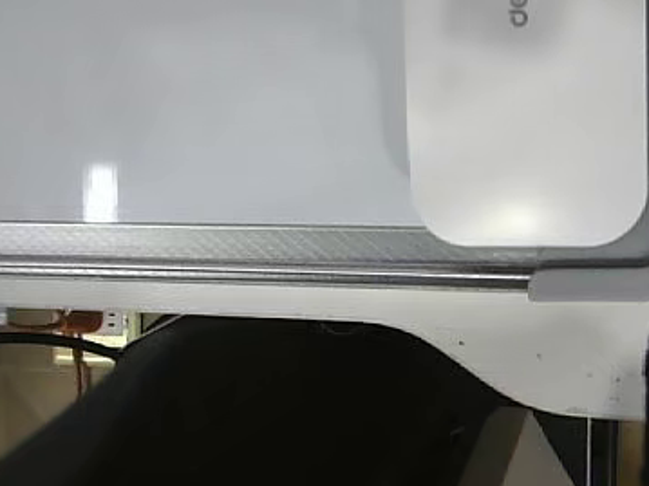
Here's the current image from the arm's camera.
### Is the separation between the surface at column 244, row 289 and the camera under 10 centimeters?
No

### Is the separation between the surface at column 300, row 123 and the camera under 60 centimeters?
Yes

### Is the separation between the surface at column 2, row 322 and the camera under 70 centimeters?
Yes

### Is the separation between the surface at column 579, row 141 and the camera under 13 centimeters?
No

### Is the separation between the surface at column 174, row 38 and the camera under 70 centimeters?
Yes

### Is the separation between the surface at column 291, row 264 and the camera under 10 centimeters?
No

